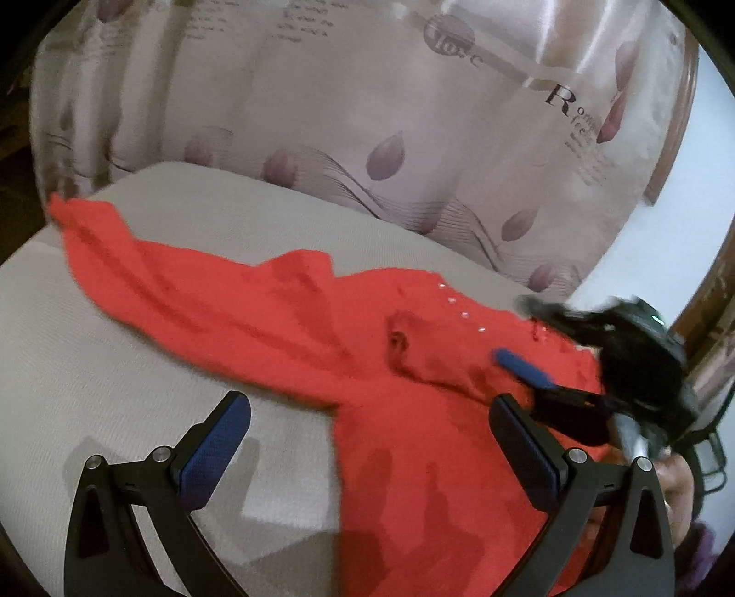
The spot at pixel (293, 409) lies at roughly 6.3 inches from the camera.
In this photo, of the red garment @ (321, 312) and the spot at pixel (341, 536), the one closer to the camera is the spot at pixel (341, 536).
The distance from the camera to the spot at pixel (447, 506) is 5.4 inches.
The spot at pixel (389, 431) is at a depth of 6.5 inches.
